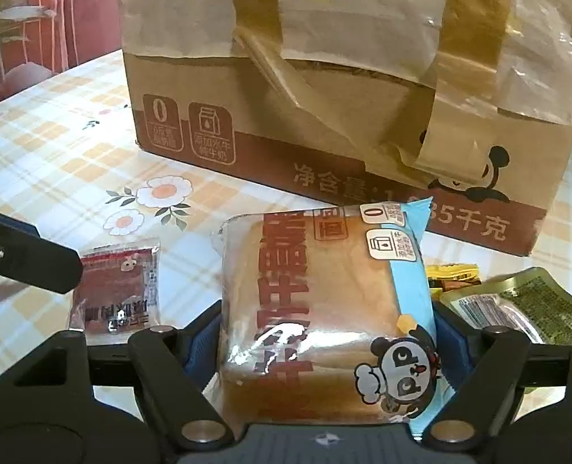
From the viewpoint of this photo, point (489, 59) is 16.1 centimeters away.
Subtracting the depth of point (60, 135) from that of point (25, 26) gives 11.7 centimeters.
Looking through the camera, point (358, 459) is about 5.2 centimeters away.
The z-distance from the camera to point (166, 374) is 7.7 centimeters.
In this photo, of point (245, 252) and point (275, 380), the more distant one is point (245, 252).
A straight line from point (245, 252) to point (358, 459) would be 10.1 centimeters long.
